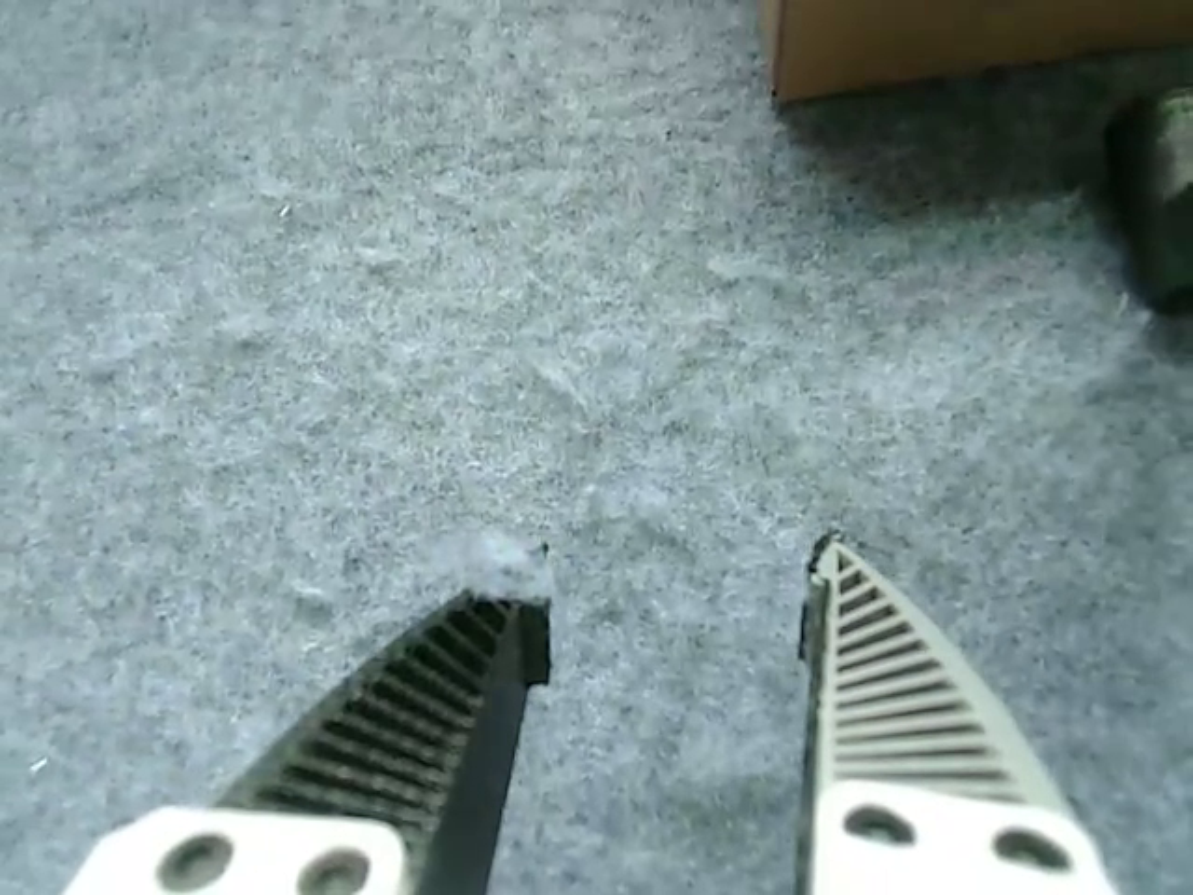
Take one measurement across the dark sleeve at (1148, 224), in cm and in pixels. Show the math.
Physical size ≈ 3.6 cm
Endpoints: (1148, 96), (1148, 301)
Apparent size = 301 - 96 = 205 px
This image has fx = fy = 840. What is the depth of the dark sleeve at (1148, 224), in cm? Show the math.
Distance from the camera = focal length · physical size / apparent size = 840 · 3.6 / 205 = 14.8 cm
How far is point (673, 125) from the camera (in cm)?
17.3
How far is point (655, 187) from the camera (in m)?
0.170
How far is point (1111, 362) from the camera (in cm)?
14.6
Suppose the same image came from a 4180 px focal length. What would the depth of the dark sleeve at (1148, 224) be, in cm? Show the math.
Distance from the camera = focal length · physical size / apparent size = 4180 · 3.6 / 205 = 73.4 cm
